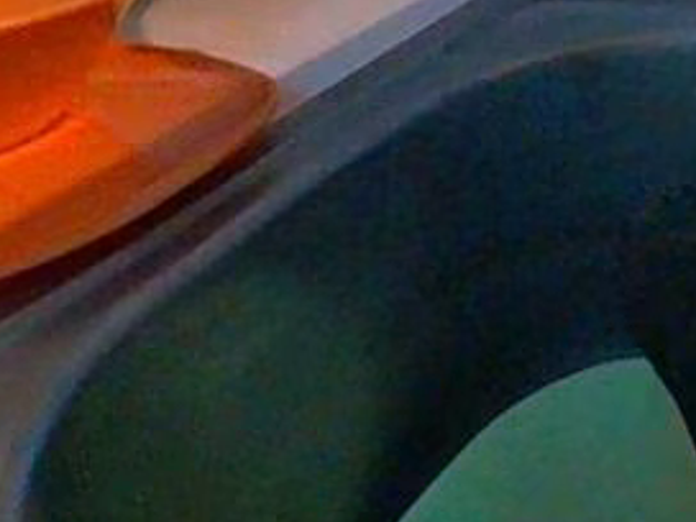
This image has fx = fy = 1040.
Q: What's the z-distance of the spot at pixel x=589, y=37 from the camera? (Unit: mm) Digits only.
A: 423
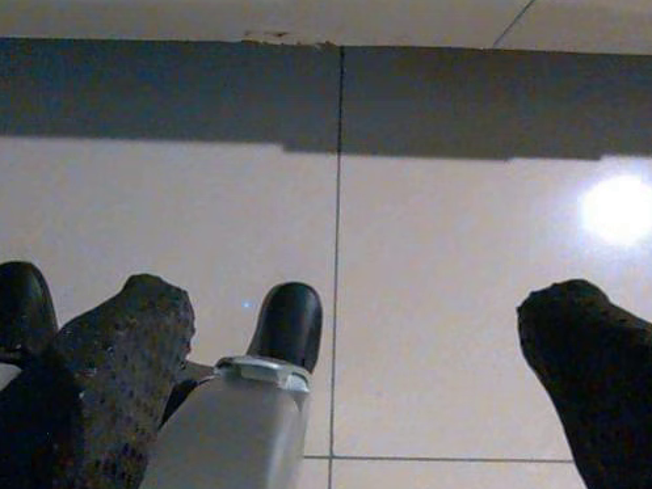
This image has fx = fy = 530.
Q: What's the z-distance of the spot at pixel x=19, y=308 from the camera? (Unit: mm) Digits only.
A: 603
